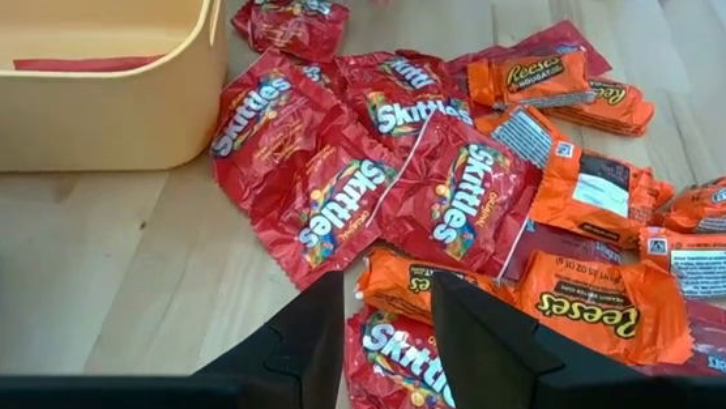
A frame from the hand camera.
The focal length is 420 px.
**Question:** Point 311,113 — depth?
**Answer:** 23.6 centimeters

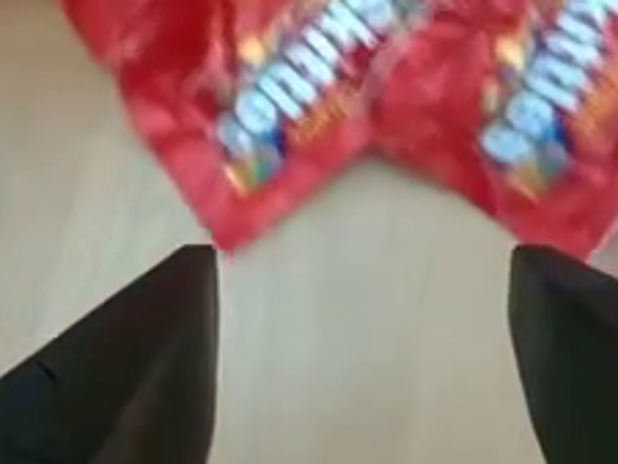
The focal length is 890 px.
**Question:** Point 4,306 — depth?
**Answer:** 22.4 centimeters

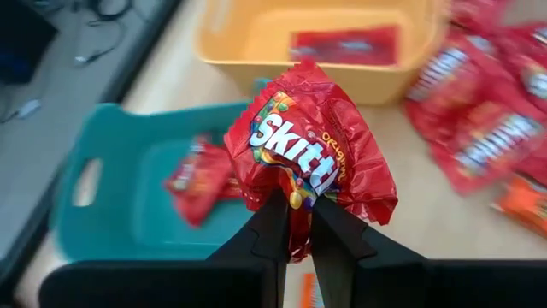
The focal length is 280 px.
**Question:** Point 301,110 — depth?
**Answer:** 10.1 centimeters

